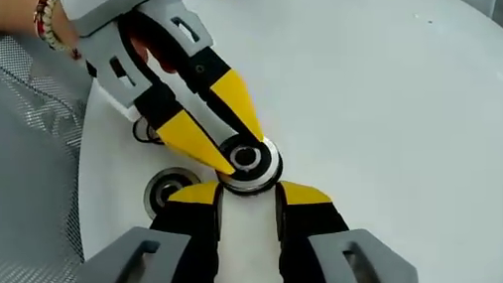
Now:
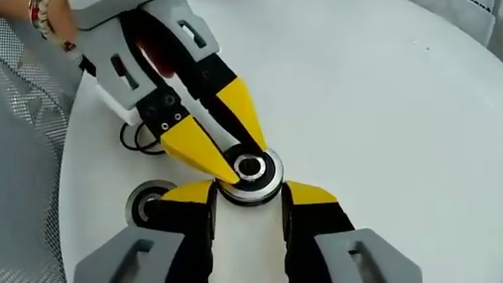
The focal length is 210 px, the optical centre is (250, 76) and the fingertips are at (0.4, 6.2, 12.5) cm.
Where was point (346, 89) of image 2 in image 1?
[347, 68]
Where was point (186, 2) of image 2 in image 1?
out of view
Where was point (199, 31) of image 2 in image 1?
[193, 26]
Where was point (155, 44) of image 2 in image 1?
[155, 43]
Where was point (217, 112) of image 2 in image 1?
[214, 105]
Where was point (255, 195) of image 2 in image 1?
[251, 184]
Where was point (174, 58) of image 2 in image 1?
[172, 54]
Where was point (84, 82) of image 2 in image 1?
[94, 86]
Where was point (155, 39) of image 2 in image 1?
[154, 35]
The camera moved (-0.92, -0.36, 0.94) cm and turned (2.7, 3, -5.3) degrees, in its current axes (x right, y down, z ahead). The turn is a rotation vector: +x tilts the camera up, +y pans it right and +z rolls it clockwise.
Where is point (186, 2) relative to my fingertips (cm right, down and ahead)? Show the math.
Same point in image 1: out of view, so can't triangulate
Estimated depth ≈ 13.8 cm
Right of the camera ≈ -4.6 cm
Down from the camera ≈ -5.3 cm
From the fingertips = (right, down, depth) − fingertips = (-4.6, -5.3, 13.8) − (0.4, 6.2, 12.5) = (-5.0, -11.5, 1.3) cm
Between the fingers? no
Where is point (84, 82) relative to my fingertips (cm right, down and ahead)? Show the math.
Same point in image 1: (94, 86)
Lens distortion: too large to triangulate
Estimated depth ≈ 21.1 cm
Right of the camera ≈ -21.4 cm
Down from the camera ≈ 0.8 cm
From the fingertips = (right, down, depth) − fingertips = (-21.4, 0.8, 21.1) − (0.4, 6.2, 12.5) = (-21.8, -5.4, 8.6) cm
Between the fingers? no
